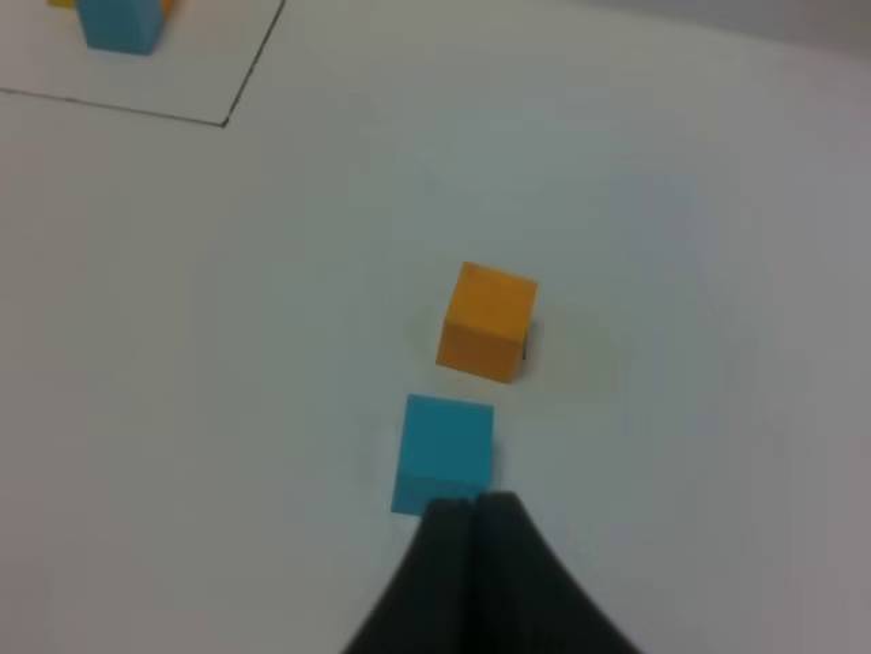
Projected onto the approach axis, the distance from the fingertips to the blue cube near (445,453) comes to 0.208 m.
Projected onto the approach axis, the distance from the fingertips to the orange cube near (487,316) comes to 0.274 m.
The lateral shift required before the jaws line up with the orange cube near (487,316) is 0.030 m right.
